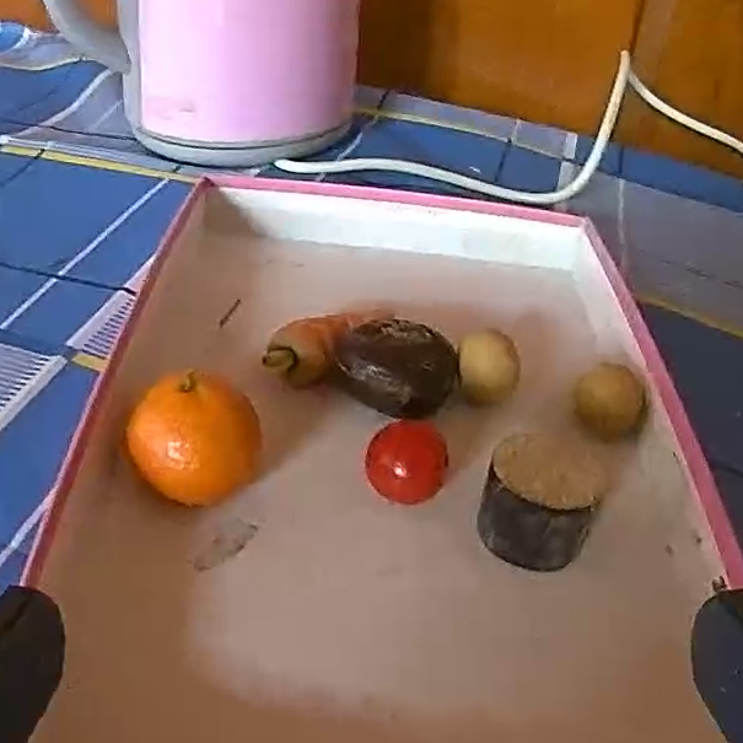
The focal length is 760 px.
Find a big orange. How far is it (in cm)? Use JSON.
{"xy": [193, 436], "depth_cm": 20.0}
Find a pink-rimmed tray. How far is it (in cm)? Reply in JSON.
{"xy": [678, 424], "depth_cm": 23.3}
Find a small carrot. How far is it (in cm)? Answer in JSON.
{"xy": [310, 348], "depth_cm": 25.4}
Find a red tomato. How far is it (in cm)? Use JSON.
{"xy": [408, 461], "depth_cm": 21.5}
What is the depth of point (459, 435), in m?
0.253
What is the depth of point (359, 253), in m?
0.338
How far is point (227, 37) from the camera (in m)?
0.364
